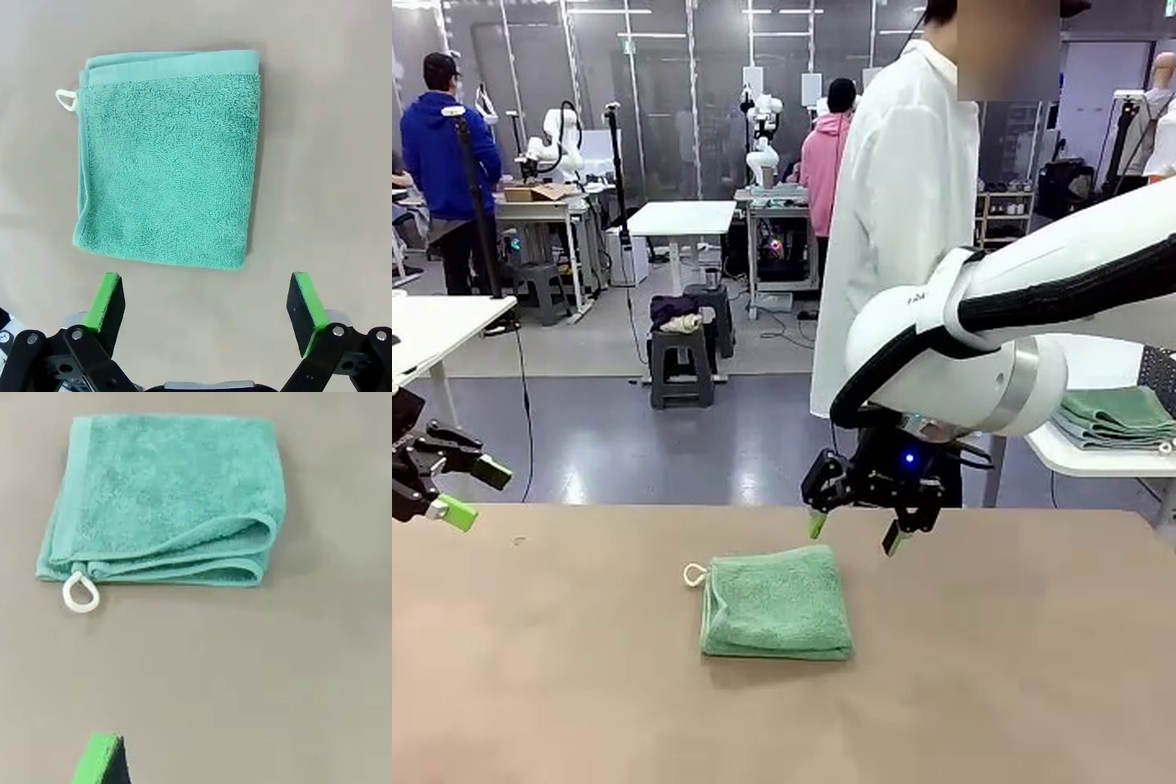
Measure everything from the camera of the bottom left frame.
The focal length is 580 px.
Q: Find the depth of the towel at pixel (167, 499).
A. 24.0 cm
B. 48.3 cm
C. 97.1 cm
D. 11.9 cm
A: B
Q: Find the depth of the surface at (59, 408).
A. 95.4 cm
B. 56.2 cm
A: B
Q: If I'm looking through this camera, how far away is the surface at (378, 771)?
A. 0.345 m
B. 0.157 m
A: A
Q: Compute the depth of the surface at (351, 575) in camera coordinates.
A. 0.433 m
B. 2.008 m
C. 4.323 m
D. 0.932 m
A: A
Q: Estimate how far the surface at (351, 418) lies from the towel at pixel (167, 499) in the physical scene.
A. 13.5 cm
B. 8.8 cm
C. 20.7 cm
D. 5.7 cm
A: C
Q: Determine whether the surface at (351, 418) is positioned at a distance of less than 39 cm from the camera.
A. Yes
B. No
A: B
